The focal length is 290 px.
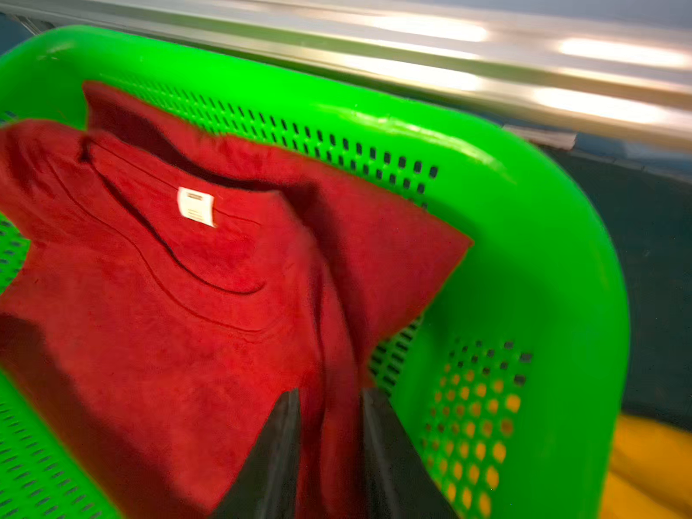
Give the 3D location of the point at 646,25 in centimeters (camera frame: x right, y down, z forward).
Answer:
(14.8, -10.8, 15.5)

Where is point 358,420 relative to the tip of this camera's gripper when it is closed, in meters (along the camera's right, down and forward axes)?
(0.012, 0.002, 0.004)

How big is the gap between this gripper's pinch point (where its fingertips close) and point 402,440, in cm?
3.2

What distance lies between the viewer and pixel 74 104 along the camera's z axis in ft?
0.634

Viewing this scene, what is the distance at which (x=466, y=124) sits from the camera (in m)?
0.117

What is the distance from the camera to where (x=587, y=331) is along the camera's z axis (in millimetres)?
96

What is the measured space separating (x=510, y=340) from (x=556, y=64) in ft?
0.443

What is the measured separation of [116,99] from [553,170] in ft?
0.786

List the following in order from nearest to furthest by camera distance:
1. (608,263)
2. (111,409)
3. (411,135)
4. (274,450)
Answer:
(274,450)
(608,263)
(411,135)
(111,409)

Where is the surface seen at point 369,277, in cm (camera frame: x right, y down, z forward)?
(1.0, 0.8, 13.4)

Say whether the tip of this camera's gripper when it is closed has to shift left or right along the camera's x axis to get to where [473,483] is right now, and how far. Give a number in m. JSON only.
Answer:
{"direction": "right", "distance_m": 0.053}

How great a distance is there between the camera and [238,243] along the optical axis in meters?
0.163

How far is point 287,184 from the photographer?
15.3cm

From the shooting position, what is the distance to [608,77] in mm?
152

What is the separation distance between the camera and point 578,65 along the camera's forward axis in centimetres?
15.5

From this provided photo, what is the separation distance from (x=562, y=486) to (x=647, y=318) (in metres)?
0.144

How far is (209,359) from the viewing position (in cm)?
16.4

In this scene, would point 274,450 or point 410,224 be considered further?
point 410,224

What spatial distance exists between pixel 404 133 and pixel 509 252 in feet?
0.207

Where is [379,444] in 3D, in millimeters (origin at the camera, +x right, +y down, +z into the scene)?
(8, 42, 73)

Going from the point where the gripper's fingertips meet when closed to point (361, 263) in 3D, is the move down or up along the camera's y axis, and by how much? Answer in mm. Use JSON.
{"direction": "up", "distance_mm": 47}

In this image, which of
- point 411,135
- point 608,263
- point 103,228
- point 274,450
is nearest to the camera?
point 274,450

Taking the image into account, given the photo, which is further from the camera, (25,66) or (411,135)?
(25,66)

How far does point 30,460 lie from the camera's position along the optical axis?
145mm

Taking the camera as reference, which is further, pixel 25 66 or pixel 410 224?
pixel 25 66

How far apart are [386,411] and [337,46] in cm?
20.0

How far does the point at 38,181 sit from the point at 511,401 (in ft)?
0.886
